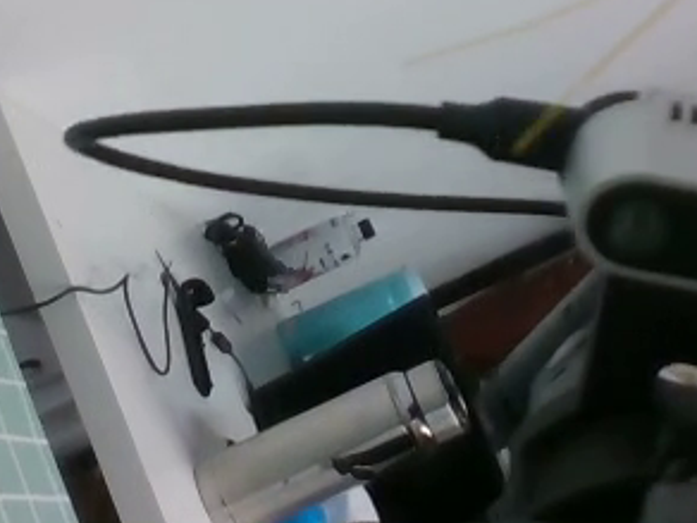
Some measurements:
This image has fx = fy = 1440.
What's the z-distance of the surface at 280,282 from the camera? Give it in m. 1.406 metres
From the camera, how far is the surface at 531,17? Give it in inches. 49.0 inches
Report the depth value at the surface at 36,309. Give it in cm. 105.0 centimetres
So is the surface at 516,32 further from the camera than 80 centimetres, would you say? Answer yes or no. yes
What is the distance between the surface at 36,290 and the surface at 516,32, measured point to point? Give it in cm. 48.3 centimetres
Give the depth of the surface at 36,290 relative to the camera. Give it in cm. 105.0 centimetres
